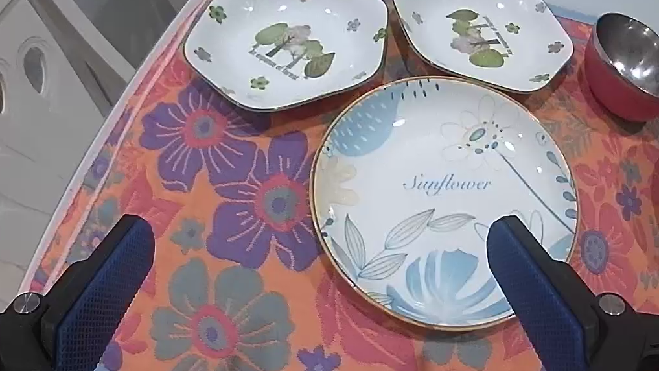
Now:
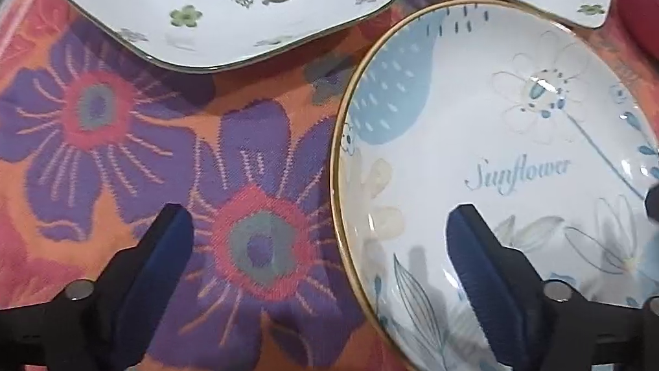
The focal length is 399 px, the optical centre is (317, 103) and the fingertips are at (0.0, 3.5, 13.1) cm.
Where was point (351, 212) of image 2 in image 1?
[322, 184]
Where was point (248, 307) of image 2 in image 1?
[266, 233]
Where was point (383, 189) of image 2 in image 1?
[348, 180]
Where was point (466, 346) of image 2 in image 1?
[380, 274]
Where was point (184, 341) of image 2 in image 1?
[228, 245]
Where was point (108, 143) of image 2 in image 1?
[208, 146]
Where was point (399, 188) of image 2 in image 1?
[359, 181]
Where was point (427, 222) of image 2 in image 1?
[374, 202]
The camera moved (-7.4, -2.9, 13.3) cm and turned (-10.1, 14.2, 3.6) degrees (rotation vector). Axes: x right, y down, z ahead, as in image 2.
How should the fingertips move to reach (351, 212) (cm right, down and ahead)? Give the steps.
Match in image 1: (322, 184)
Lens distortion: small
With the camera's turn undone = (322, 184) rotated by (10.1, -14.2, -3.6) degrees = (225, 116)
Parallax in x = 225 - 351 = -126 px
Pixels from centre = 225 - 317 = -92 px
Depth = (focal length * move right - pixels from centre * move ahead) / parallax = (399 * (-7.4) - (-92) * 13.3) / (-126) = (-2952.6 - (-1223.6)) / (-126) = -1729 / (-126) = 13.7 cm
Right of the camera = (x - centre x) * depth / focal length = (351 - 317) * 13.7 / 399 = 1.2 cm
Down from the camera = (y - centre y) * depth / focal length = (212 - 103) * 13.7 / 399 = 3.7 cm
From the fingertips = (right, down, depth) - fingertips = (1.2, 3.7, 13.7) - (0.0, 3.5, 13.1) = (1.2, 0.2, 0.6) cm
Would closing now pinch that exact spot? maybe
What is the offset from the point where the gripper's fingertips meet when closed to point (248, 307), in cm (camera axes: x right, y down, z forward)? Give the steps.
Match in image 1: (266, 233)
Lens distortion: too large to triangulate
Estimated depth ~ 13.5 cm
Right of the camera ~ -2.6 cm
Down from the camera ~ 7.7 cm
From the fingertips = (right, down, depth) - fingertips = (-2.6, 7.7, 13.5) - (0.0, 3.5, 13.1) = (-2.6, 4.2, 0.4) cm
Would closing now pinch that exact spot? no
